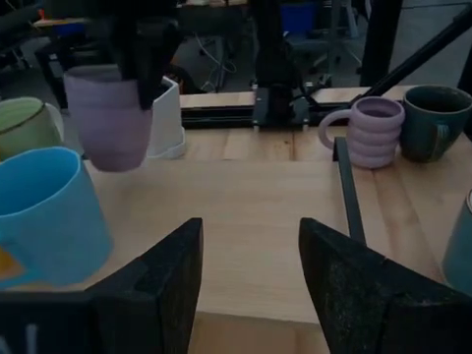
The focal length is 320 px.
To back off from the purple ridged mug at (112, 121), should the gripper head left or right in the camera's view?
A) right
B) left
A
When painting this scene from back to front, would the blue mug at (49, 222) be painted before the white handle at (55, 114)?
A) no
B) yes
A
If every pixel's y were replaced by height minus y, which side would the purple ridged mug at (112, 121) land on, right or left?
A) right
B) left
B
To close up the packing gap between the gripper and the blue mug at (49, 222), which direction should the blue mug at (49, 222) be pushed, as seen from the camera, right or left?
A) right
B) left
A
